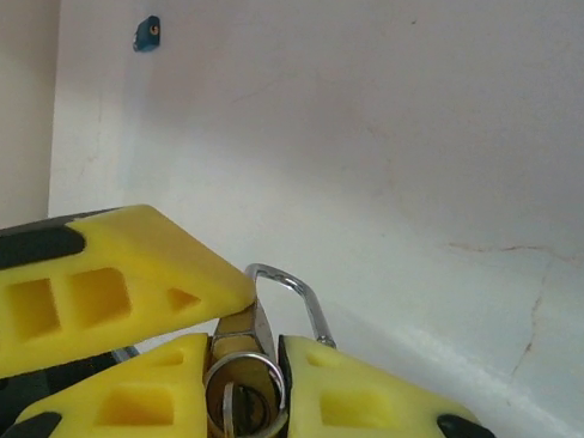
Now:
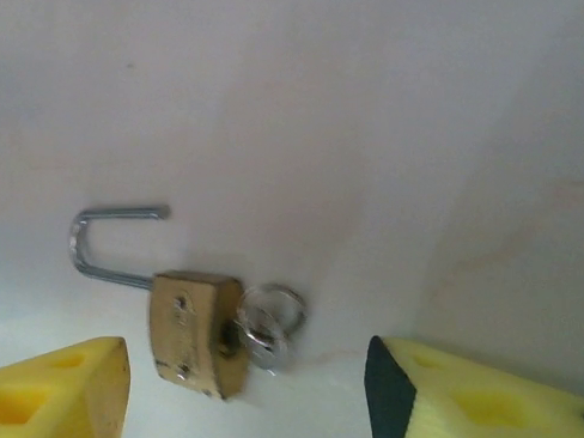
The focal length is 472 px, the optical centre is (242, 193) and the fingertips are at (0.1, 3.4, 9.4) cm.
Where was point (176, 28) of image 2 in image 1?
[466, 6]
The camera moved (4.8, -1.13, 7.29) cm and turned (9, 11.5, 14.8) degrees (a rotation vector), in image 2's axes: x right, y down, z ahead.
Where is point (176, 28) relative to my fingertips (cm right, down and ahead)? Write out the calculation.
Same point in image 1: (466, 6)
Lens distortion: small
With the camera's turn undone = (466, 6) rotated by (-9, -11.5, -14.8) degrees = (312, 62)
Disparity in x = 312 − 176 = 136 px
Pixels from centre = 312 − 242 = 70 px
Depth = (focal length × move right − pixels from centre × move ahead) / disparity = (472 × 4.8 − 70 × 7.29) / 136 = (2265.6 − 510.3) / 136 = 1755.3 / 136 = 12.9 cm
Right of the camera = (x − centre x) × depth / focal length = (176 − 242) × 12.9 / 472 = -1.8 cm
Down from the camera = (y − centre y) × depth / focal length = (28 − 193) × 12.9 / 472 = -4.5 cm
Offset = (right, down, depth) − fingertips = (-1.8, -4.5, 12.9) − (0.1, 3.4, 9.4) = (-1.9, -7.9, 3.5) cm
Is that point where the fingertips would close? no
